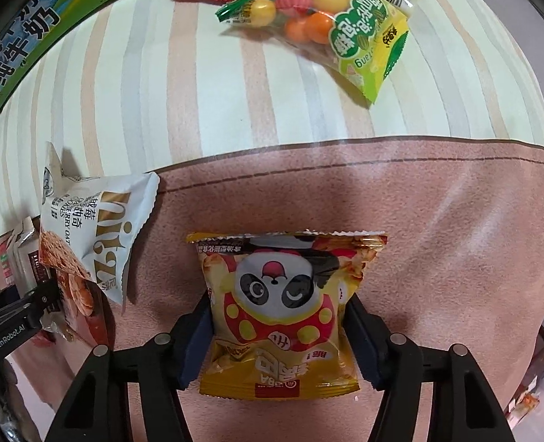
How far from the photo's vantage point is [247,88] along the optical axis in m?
0.10

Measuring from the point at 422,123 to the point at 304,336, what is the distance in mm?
126

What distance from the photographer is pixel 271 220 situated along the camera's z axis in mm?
114

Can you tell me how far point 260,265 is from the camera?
0.262 ft

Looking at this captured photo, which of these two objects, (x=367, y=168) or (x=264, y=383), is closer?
(x=264, y=383)

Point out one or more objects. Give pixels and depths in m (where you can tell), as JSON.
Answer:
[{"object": "panda packet", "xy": [288, 301], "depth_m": 0.080}, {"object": "oat cookie packet", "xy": [96, 220]}]

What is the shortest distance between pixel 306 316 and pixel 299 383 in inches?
1.26

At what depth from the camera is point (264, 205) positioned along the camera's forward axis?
0.11m

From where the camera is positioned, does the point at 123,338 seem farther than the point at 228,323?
Yes

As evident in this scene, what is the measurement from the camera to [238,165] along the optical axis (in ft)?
0.36

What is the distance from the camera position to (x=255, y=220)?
11.4 cm

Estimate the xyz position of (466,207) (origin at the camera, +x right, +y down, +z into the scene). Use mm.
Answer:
(125, -11, 107)

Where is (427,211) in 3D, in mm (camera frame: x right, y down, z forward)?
(89, -7, 109)

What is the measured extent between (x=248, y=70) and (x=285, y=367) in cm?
14.2

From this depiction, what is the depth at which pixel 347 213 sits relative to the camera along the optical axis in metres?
0.11

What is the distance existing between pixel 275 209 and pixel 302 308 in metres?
0.05

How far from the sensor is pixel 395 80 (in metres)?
0.10
